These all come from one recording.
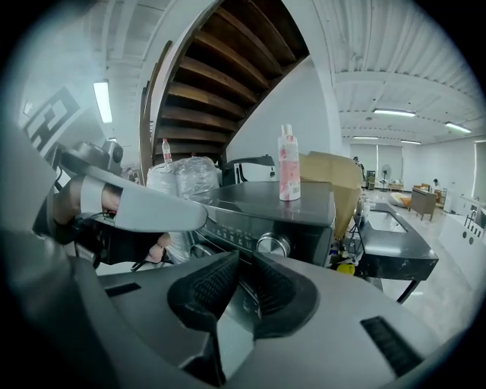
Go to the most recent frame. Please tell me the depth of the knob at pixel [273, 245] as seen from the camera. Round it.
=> roughly 20 cm
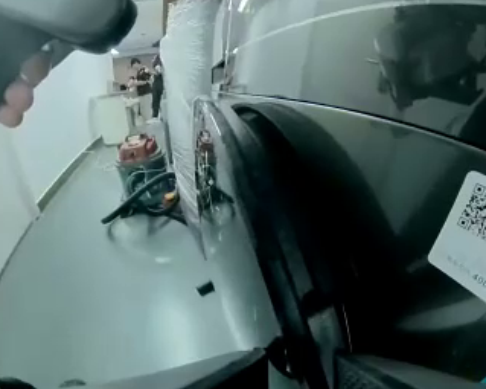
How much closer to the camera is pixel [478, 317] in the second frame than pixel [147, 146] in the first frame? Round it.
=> 117 cm
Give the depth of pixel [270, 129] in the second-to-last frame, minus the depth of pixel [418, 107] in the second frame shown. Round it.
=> 145 cm
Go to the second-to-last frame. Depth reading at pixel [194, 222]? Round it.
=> roughly 10 cm
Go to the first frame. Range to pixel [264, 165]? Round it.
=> roughly 129 cm
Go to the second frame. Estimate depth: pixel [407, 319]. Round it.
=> roughly 7 cm
